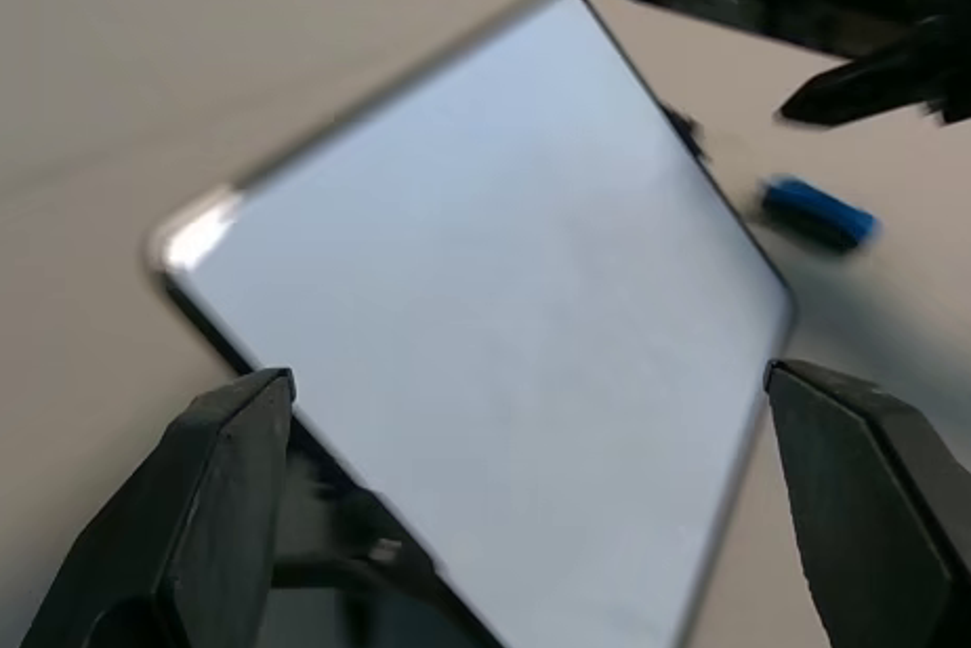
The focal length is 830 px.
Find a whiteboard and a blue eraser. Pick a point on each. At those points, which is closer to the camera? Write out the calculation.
Whiteboard: at (526, 316), depth ≈ 17.0 cm
Blue eraser: at (797, 205), depth ≈ 29.8 cm
Compare the depths: 17.0 < 29.8
Closer to the camera: whiteboard
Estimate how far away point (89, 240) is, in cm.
27.0
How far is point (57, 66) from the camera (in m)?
0.380
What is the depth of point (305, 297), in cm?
13.2
